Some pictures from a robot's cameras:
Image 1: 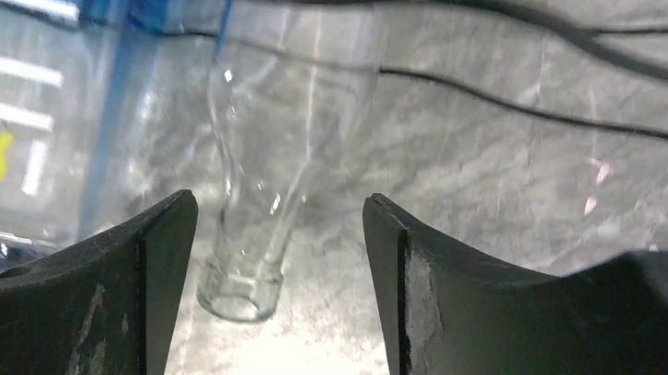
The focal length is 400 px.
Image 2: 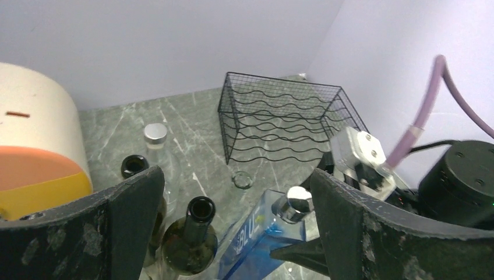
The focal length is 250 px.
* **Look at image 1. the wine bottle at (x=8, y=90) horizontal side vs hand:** Left
